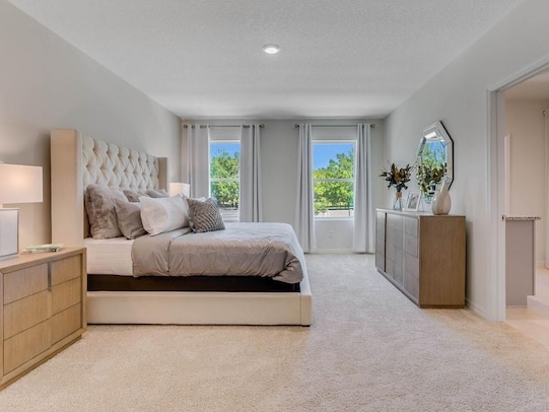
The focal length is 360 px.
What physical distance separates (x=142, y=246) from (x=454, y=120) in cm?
329

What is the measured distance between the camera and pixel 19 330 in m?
2.19

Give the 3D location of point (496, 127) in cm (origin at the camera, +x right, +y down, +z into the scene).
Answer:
(192, -68, 298)

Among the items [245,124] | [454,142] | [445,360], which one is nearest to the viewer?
[445,360]

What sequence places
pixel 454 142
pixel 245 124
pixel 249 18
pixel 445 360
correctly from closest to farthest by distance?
pixel 445 360, pixel 249 18, pixel 454 142, pixel 245 124

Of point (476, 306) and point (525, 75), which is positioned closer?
point (525, 75)

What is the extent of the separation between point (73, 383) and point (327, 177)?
536cm

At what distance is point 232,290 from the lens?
2991mm

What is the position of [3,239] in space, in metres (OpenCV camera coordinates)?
(-1.67, 0.21, 2.27)

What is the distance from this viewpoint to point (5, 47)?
266cm

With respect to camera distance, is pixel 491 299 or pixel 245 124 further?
pixel 245 124

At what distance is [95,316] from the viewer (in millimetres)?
3051

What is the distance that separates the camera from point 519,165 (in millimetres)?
5282

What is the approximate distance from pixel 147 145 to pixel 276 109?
2110 mm

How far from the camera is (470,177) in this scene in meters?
3.35

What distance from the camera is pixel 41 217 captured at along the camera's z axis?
302 cm

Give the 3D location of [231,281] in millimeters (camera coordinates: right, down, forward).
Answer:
(-350, 627, 2979)

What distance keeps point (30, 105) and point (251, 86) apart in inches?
98.1

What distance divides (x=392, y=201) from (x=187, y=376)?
4934 mm

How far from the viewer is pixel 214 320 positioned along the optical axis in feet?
9.82

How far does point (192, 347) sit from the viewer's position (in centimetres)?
260

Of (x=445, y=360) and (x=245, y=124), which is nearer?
(x=445, y=360)

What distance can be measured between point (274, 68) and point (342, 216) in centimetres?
358
